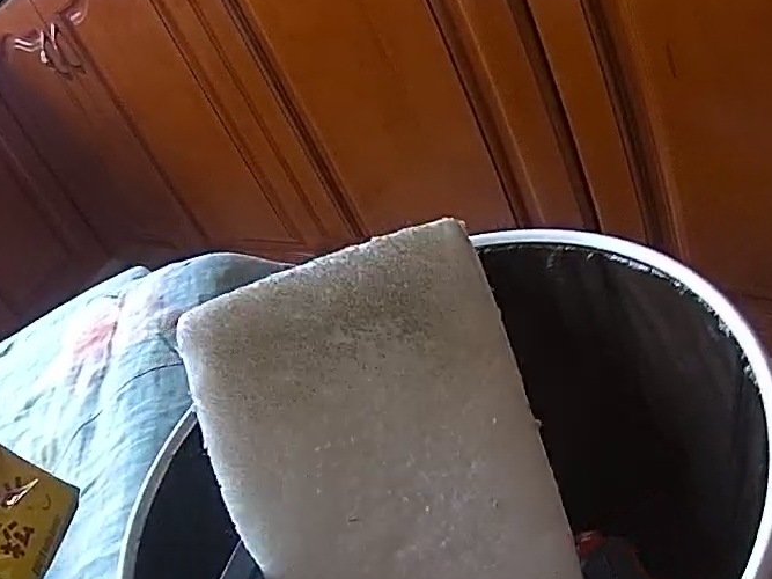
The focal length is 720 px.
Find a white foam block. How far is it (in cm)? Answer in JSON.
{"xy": [372, 440], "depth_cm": 9.8}
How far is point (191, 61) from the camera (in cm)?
87.4
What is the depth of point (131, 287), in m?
0.409
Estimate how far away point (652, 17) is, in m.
0.504
